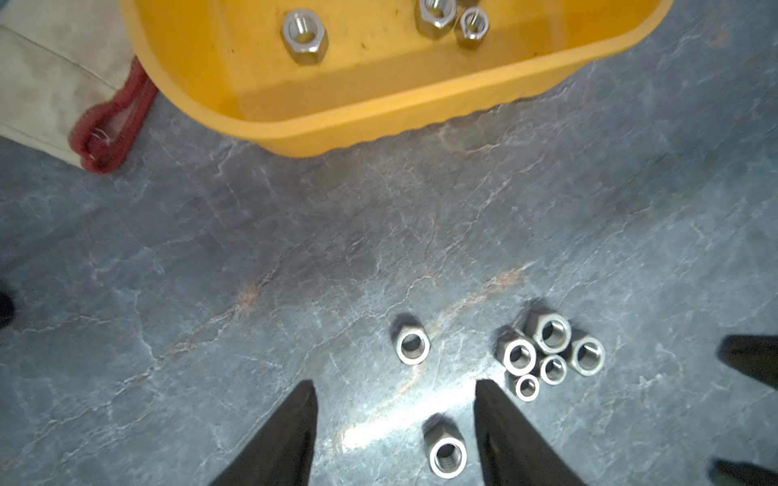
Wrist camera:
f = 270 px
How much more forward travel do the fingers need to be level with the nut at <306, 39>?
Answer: 13.9cm
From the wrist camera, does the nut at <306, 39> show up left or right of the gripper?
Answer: left
